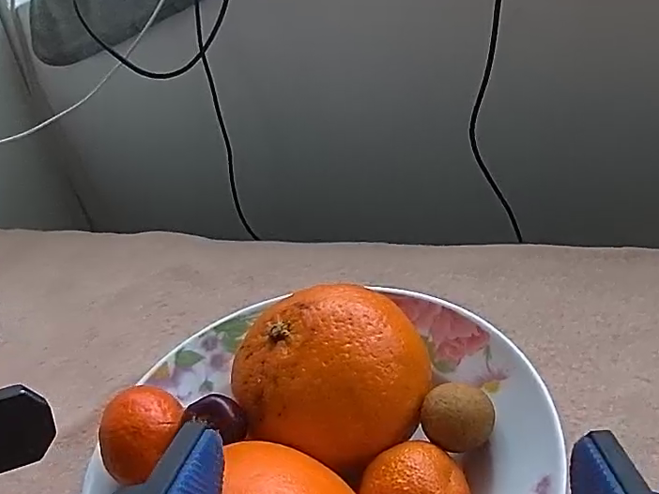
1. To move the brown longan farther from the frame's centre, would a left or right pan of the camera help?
Left
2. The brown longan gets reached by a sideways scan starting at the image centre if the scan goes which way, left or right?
Right
